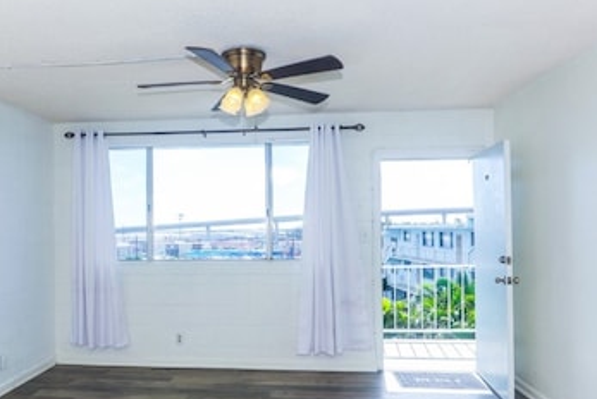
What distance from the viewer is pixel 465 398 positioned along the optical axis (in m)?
3.97

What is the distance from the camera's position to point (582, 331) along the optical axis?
3362mm

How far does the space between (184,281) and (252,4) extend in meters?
3.03

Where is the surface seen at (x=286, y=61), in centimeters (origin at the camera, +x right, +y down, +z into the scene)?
(-9, -84, 316)

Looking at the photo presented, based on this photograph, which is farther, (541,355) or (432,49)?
(541,355)

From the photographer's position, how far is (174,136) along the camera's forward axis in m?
4.75

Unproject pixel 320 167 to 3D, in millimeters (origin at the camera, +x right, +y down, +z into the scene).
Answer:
(175, -277, 4595)

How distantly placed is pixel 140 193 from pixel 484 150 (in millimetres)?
3071

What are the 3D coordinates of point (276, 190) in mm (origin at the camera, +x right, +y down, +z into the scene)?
(-231, -85, 4812)

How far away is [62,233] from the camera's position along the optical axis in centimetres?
472

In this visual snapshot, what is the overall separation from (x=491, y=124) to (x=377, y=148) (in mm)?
1019

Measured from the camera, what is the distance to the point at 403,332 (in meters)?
5.64

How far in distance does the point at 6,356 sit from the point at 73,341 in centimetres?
75

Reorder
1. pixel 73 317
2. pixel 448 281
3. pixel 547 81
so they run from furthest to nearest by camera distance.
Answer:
pixel 448 281, pixel 73 317, pixel 547 81

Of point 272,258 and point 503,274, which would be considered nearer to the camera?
point 503,274

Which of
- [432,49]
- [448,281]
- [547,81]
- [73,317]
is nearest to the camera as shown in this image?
[432,49]

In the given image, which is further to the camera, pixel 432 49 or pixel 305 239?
pixel 305 239

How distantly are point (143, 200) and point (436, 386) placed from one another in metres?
3.04

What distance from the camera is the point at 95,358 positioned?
4.67 metres

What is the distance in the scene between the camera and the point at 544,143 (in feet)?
12.7

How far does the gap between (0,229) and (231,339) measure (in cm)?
223

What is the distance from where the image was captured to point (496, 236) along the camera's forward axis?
13.5 feet

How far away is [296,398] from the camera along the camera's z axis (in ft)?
12.8
